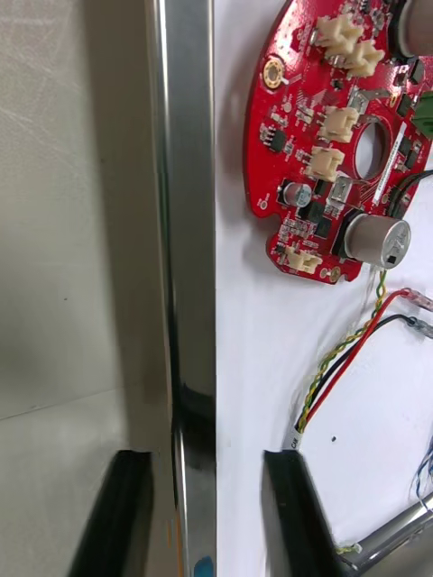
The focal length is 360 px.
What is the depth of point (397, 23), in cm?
10.1
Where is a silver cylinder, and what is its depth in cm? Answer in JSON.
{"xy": [373, 239], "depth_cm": 11.5}
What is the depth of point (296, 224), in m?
0.112
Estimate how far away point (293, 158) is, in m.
0.103
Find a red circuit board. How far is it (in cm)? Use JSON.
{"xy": [307, 78], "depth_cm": 9.7}
